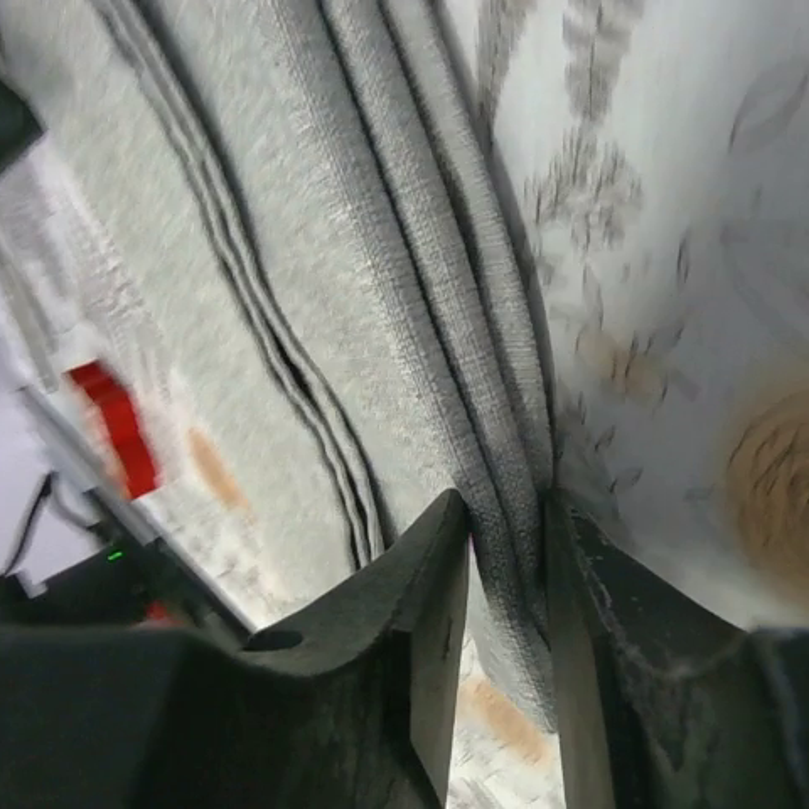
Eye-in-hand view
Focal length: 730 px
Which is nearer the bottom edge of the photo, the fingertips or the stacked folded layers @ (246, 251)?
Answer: The fingertips are nearer the bottom of the photo than the stacked folded layers @ (246, 251).
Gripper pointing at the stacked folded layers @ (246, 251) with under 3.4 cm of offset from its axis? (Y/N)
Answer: N
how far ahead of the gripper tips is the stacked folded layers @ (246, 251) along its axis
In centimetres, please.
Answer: Roughly 6.7 cm ahead of the tips.
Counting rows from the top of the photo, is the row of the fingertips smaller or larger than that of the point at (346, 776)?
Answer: The row number is smaller for the fingertips.
